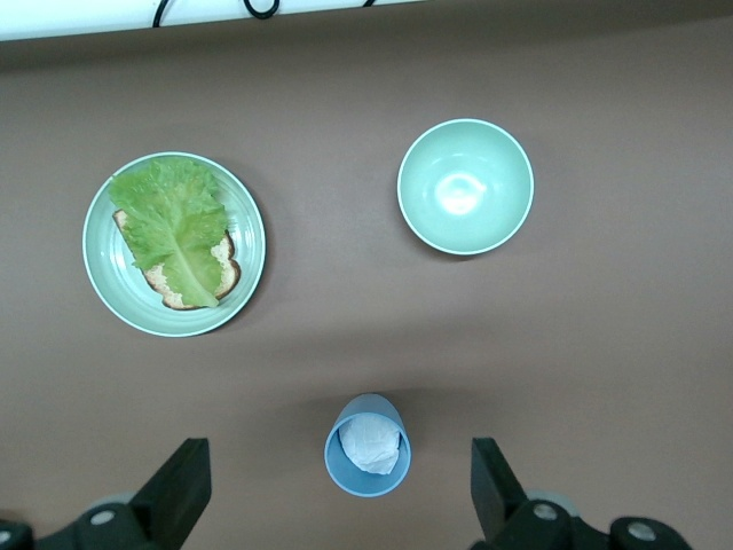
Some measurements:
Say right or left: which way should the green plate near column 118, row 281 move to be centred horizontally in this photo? right
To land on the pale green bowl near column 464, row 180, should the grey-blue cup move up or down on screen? up
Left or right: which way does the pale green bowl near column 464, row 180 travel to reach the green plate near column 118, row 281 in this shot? left
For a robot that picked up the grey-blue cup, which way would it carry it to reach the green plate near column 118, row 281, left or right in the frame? left
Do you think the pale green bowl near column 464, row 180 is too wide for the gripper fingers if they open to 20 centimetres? nope
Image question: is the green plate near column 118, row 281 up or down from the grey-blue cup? up
